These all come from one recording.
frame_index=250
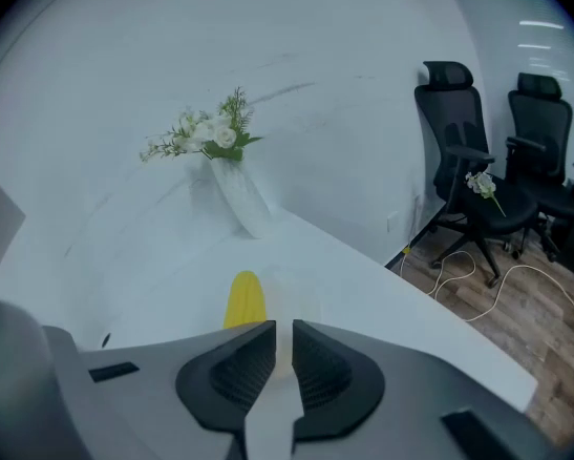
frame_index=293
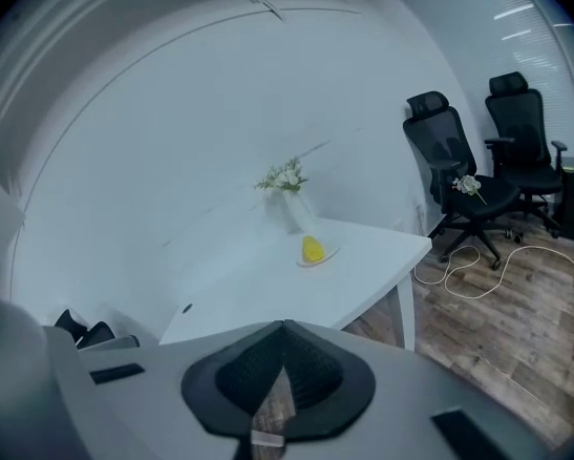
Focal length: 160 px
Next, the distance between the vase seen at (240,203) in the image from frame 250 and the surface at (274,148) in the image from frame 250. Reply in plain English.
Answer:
It comes to 23 cm.
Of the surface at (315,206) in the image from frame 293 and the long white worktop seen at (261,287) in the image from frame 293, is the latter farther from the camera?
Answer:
No.
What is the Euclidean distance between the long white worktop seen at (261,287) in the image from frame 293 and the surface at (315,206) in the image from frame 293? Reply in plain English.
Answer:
Close to 54 cm.
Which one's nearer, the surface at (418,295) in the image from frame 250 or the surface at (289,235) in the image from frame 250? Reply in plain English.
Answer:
Looks like the surface at (418,295) in the image from frame 250.
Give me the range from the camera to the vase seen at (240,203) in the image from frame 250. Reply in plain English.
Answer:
Approximately 35 cm.
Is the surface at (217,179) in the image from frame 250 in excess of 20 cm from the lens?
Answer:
Yes.
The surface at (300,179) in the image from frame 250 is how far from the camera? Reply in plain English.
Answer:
I'd estimate 54 cm.
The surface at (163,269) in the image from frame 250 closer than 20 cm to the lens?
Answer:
No.
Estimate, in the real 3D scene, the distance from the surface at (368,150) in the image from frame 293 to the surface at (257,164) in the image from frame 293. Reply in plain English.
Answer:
approx 70 cm
